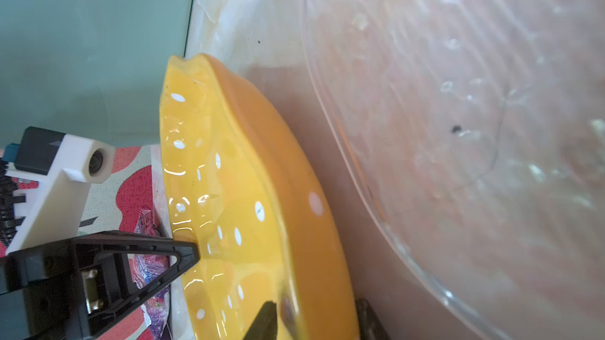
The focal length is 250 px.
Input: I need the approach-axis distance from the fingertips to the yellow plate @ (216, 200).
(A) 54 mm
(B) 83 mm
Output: B
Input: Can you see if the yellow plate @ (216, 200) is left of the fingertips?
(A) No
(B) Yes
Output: B
